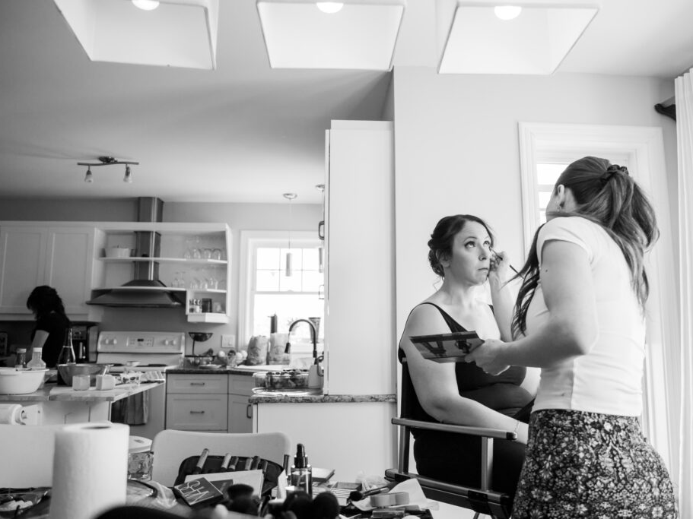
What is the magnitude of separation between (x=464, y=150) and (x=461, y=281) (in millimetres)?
1156

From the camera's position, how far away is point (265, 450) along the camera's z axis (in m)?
2.03

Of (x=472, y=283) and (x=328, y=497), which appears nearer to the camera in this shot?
(x=328, y=497)

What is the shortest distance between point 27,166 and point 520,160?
4426 millimetres

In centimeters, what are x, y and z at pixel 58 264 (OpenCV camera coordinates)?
(-302, 6, 630)

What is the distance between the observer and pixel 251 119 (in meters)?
4.36

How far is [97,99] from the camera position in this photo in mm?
3990

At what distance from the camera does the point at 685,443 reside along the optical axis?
3.03 m

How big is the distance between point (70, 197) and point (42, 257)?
762 mm

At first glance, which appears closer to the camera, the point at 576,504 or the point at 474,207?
the point at 576,504

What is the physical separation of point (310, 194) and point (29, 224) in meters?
2.98

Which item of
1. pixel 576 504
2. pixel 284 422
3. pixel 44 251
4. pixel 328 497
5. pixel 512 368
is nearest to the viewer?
pixel 328 497

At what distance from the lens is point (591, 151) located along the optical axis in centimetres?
347

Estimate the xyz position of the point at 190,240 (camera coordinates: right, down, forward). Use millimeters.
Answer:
(-1758, -215, 6724)

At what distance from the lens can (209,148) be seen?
196 inches

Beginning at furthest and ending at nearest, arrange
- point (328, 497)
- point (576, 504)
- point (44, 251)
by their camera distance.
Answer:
point (44, 251)
point (576, 504)
point (328, 497)

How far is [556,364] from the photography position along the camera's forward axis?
4.18ft

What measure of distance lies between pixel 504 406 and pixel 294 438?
1.22 meters

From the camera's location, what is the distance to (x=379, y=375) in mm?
3167

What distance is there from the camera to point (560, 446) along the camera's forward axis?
1232 mm

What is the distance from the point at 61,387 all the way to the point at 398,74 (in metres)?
2.71

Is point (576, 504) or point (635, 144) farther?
point (635, 144)

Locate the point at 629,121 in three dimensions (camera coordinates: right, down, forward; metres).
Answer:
(1.68, -0.82, 3.46)
